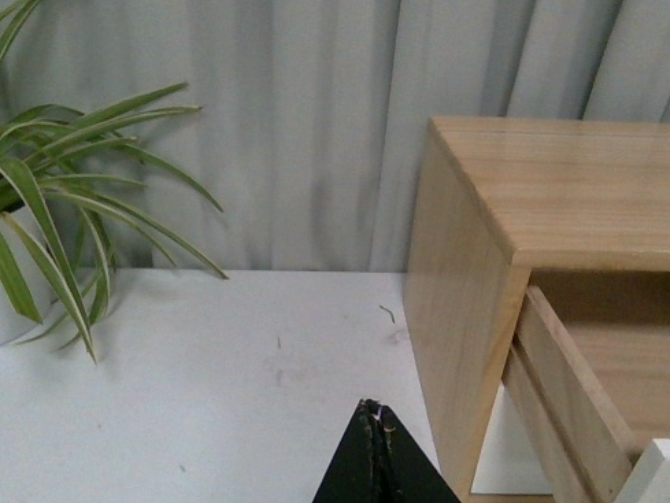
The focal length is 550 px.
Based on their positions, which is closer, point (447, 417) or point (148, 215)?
point (447, 417)

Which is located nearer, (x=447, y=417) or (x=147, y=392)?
(x=447, y=417)

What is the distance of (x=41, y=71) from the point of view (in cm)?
53.4

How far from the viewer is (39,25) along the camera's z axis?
512 millimetres

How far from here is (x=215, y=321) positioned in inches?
22.56

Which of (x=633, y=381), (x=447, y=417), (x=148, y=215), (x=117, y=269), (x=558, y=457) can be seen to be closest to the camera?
(x=558, y=457)

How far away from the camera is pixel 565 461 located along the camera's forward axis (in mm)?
251

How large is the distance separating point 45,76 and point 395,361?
1.453 ft

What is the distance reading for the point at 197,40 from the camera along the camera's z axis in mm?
524

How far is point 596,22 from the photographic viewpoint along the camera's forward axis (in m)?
0.53

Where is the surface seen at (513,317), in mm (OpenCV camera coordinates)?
(98, 37, 304)

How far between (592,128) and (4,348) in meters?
0.59

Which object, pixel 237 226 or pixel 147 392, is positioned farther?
pixel 237 226

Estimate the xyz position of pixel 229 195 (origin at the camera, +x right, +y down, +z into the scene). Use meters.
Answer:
(-0.118, -0.062, 0.614)

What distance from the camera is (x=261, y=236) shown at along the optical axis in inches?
25.45

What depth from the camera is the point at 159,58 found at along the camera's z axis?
52.9 centimetres

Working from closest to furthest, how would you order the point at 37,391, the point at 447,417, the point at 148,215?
1. the point at 447,417
2. the point at 37,391
3. the point at 148,215

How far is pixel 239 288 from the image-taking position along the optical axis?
634 millimetres

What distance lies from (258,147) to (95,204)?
7.30 inches

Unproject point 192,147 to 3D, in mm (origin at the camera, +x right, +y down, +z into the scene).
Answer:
(-150, -109, 580)

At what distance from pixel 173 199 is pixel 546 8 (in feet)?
1.36

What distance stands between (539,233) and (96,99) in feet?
1.50

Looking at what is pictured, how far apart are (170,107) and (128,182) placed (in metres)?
0.10
